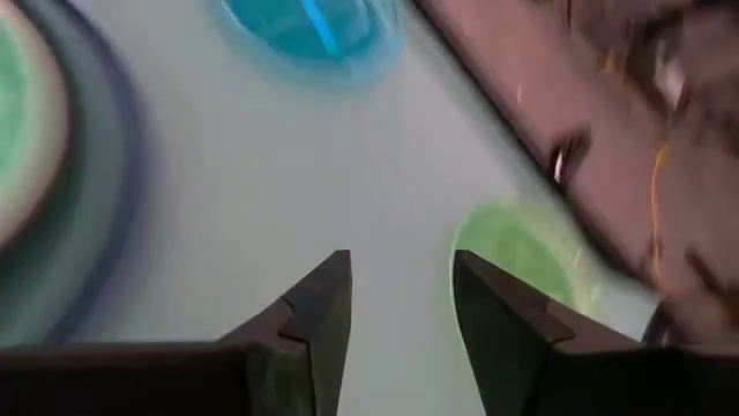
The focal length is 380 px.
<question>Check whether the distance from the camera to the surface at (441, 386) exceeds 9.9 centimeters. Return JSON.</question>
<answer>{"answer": true}</answer>
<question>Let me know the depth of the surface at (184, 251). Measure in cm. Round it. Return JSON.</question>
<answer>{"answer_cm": 20}</answer>
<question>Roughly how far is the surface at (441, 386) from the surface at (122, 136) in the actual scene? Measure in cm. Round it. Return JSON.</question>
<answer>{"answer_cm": 24}</answer>
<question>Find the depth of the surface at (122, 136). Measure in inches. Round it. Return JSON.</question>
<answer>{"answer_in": 8}</answer>
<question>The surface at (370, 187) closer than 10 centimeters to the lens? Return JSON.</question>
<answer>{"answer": false}</answer>
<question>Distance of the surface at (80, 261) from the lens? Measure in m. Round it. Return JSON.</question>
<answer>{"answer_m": 0.16}</answer>
